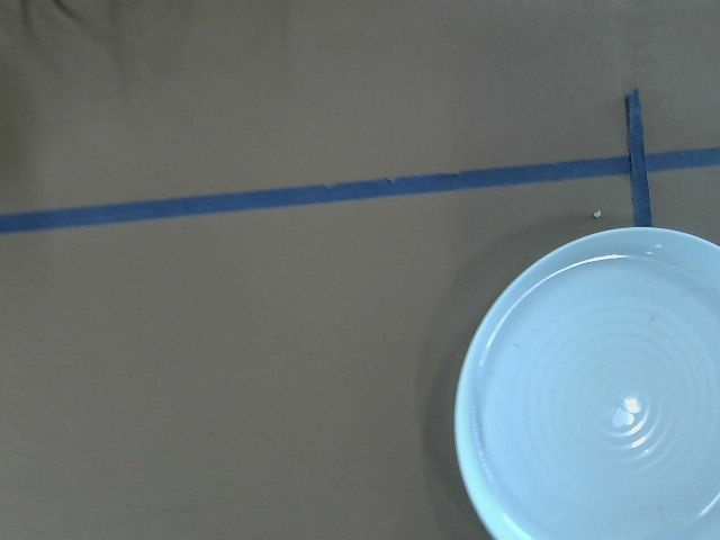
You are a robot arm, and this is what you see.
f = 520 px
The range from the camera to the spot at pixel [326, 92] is 27 cm.
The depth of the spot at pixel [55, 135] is 26 cm.
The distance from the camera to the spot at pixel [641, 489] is 27 cm.
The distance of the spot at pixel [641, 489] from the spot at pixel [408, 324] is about 15 cm.
